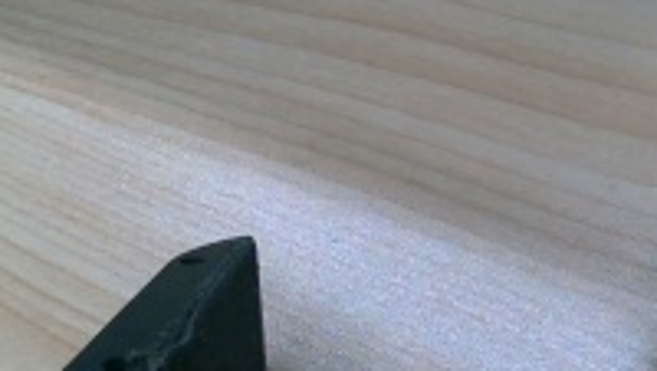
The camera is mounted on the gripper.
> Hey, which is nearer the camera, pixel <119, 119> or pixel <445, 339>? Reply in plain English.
Pixel <445, 339> is nearer the lens.
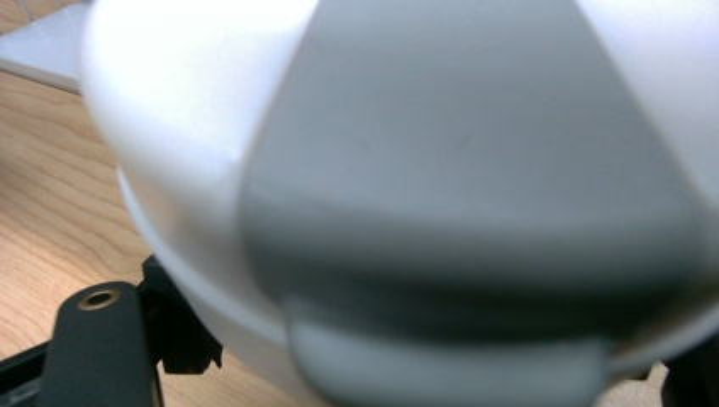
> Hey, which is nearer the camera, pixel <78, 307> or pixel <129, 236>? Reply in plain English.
Pixel <78, 307> is nearer the lens.
